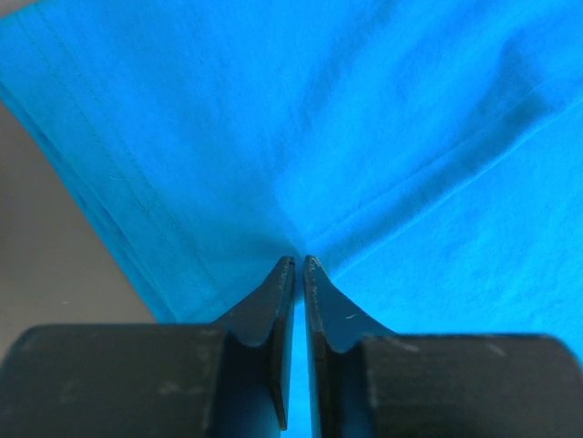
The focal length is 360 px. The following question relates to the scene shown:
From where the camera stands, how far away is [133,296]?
0.150 metres

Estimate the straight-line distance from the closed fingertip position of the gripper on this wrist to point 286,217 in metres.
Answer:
0.021

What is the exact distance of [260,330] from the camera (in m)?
0.074

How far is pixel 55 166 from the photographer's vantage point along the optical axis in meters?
0.128

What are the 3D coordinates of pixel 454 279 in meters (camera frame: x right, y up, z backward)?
(0.081, -0.031, -0.181)

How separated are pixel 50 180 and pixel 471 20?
0.574 ft

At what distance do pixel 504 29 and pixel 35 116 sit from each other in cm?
18.3

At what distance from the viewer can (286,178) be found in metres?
0.146

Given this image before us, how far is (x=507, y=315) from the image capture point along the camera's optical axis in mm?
196

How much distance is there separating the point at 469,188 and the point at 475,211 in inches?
0.52

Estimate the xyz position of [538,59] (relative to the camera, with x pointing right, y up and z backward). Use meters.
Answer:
(0.105, 0.069, -0.152)

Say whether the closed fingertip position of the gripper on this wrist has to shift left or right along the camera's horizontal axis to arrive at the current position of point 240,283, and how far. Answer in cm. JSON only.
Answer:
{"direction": "left", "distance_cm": 2.5}

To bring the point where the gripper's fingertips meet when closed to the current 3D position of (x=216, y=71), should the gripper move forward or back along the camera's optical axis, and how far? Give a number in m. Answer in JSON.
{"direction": "back", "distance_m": 0.021}

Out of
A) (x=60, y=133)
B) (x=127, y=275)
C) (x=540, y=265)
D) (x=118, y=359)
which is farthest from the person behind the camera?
(x=540, y=265)

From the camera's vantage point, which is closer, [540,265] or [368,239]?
[368,239]

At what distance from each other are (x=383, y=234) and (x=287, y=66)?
0.275 ft

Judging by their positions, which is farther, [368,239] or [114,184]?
[368,239]

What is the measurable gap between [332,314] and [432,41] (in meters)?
0.119

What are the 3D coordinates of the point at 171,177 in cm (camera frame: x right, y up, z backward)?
(-4.8, 1.6, -13.7)

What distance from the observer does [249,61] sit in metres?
0.130

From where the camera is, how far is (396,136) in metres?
0.150

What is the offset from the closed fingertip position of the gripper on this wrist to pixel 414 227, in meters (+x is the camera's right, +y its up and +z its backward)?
(0.055, 0.015, -0.017)

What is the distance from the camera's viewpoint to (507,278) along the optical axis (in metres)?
0.188

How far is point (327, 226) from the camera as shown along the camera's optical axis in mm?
157

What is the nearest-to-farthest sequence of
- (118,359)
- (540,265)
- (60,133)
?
(118,359) → (60,133) → (540,265)

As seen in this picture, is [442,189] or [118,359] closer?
[118,359]

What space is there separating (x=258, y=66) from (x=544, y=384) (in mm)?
128
